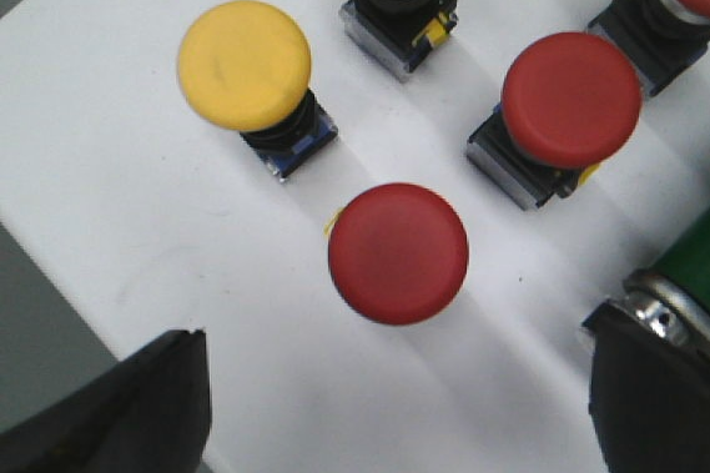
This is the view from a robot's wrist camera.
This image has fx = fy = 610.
Query: Once the picture is given a quarter turn to the left, is the red button located at column 397, row 253 positioned higher or lower than the yellow button located at column 245, row 54?
Result: higher
Query: If a strip of tape covers one side edge of the picture far enough to hide the yellow button located at column 245, row 54 but not the red button located at column 397, row 253, which edge is it on: right or left?
Result: left
